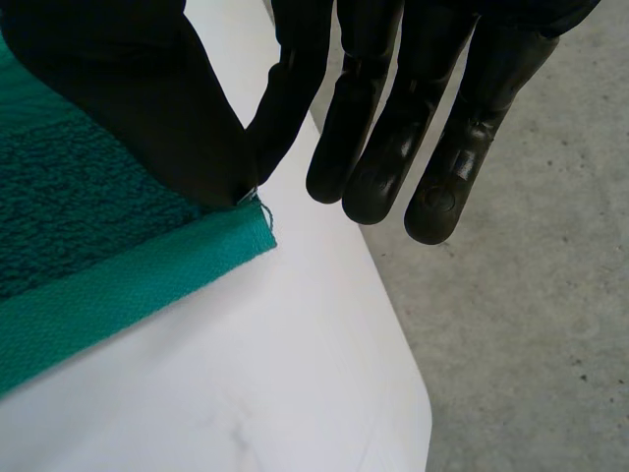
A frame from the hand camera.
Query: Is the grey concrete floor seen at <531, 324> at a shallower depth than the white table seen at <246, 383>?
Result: No.
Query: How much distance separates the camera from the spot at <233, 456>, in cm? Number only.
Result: 23
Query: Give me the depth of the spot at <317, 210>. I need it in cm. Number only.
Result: 47
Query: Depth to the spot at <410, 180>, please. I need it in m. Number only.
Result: 0.55
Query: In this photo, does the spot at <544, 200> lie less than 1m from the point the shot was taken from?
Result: Yes.
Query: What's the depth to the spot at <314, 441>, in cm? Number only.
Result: 30
